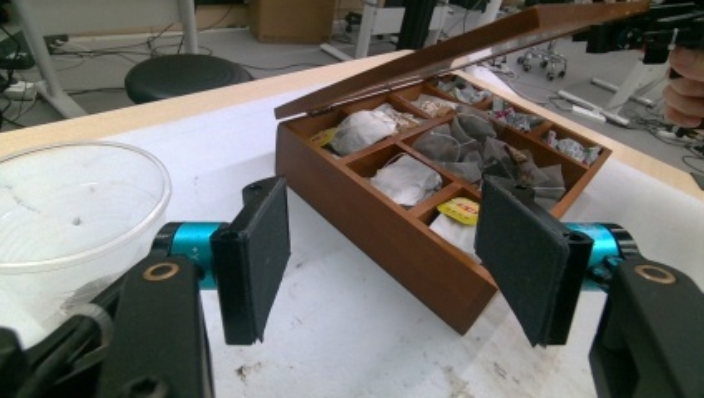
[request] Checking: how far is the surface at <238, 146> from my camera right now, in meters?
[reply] 0.334 m.
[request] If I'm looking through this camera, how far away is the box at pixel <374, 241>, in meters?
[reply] 0.247 m.
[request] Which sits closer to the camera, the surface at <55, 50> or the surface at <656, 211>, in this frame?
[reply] The surface at <656, 211>.
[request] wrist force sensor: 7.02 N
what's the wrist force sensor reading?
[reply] it's reading 7.02 N.
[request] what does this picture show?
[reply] a gripper's two black jaws are in front of an open wooden box with tea bags in its compartments, on a white-covered table.
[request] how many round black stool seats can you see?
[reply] just one
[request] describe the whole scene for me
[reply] an open brown wooden box with divided compartments full of what look like tea bags sits on a white-covered table, with a clear round plastic container to the left. two black gripper jaws with blue-green parts reach in from the bottom. behind the table there's a black stool, a cardboard box and a floor with lots of cables.
